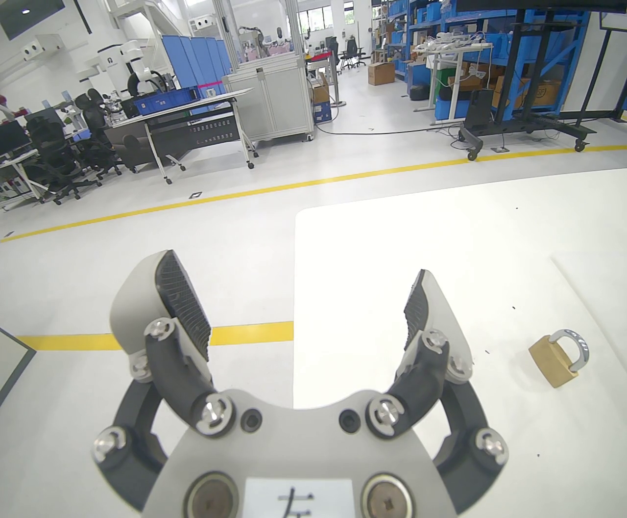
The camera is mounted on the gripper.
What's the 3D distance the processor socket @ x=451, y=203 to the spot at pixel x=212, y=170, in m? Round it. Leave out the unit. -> no processor socket visible
Locate a padlock and estimate the distance from the camera (m). -> x=556, y=360, 0.2 meters
What is the distance between the camera and the spot at pixel x=383, y=358, in m? Round it. Leave out the unit. -> 0.3
